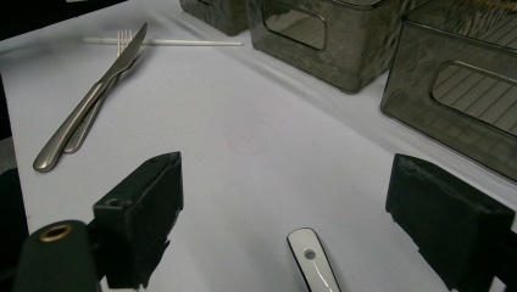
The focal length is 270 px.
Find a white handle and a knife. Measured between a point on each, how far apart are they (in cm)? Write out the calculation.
White handle: at (304, 242), depth ≈ 14.9 cm
Knife: at (45, 161), depth ≈ 22.2 cm
Offset in the image plane ≈ 21.0 cm
Depth offset = 22.2 − 14.9 = 7.3 cm
Total distance = √(offset in the image plane² + depth offset²) = √(21.0² + 7.3²) = 22.2 cm
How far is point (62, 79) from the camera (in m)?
0.33
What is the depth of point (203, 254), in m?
0.16
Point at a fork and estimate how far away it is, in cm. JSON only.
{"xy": [124, 35], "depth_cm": 39.2}
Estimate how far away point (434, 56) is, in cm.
16.2
